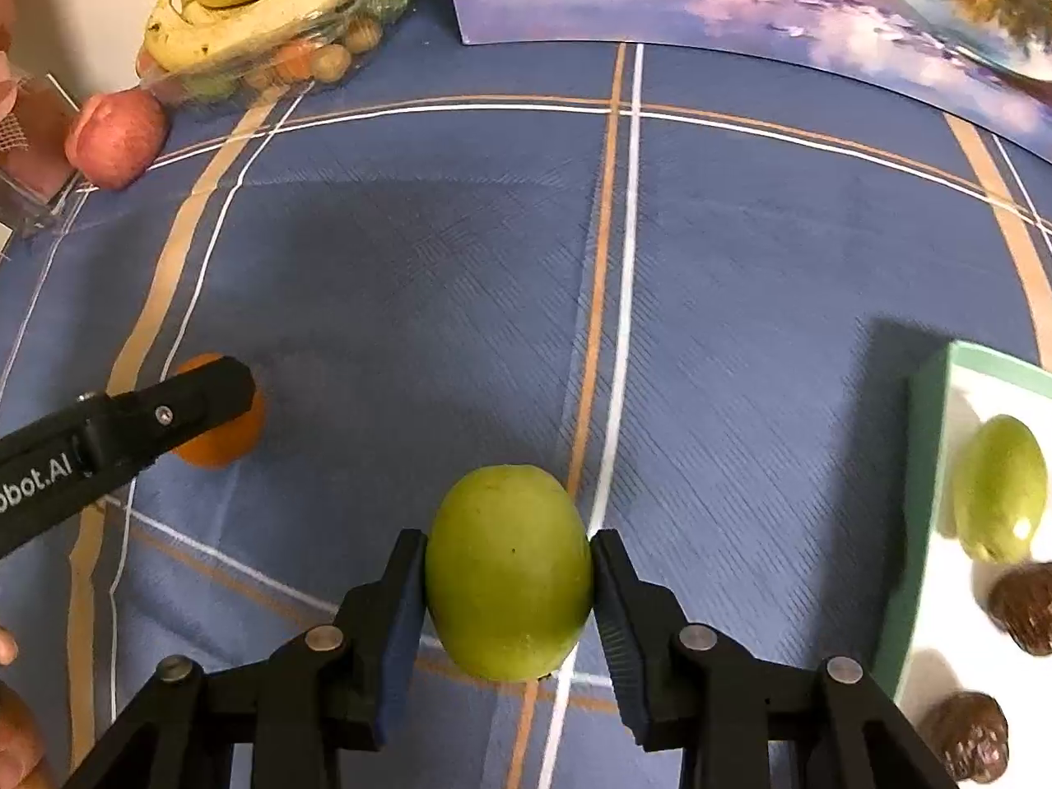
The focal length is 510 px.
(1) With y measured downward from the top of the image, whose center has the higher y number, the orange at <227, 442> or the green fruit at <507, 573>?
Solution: the green fruit
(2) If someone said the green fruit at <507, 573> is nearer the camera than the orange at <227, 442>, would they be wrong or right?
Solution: right
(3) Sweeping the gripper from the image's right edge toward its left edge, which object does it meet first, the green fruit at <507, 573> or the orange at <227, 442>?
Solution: the green fruit
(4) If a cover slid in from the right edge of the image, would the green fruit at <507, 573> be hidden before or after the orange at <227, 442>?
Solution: before
